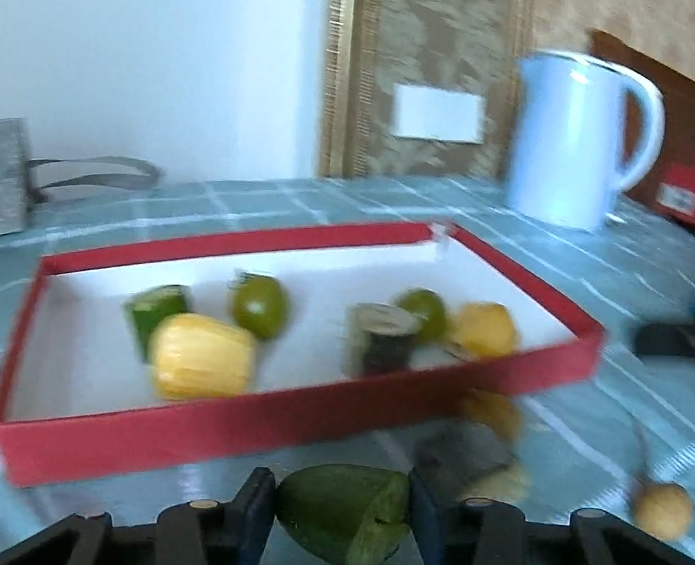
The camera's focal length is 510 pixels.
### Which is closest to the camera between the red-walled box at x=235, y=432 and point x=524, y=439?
The red-walled box at x=235, y=432.

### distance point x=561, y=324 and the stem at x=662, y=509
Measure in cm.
Approx. 15.8 cm.

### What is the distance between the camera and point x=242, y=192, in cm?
Approx. 61.6 cm.

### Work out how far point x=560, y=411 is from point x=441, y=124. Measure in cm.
Approx. 70.0 cm.

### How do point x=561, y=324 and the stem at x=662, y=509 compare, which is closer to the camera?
The stem at x=662, y=509.

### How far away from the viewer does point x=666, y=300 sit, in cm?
Approx. 43.1 cm.

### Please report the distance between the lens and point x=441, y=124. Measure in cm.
Approx. 86.3 cm.

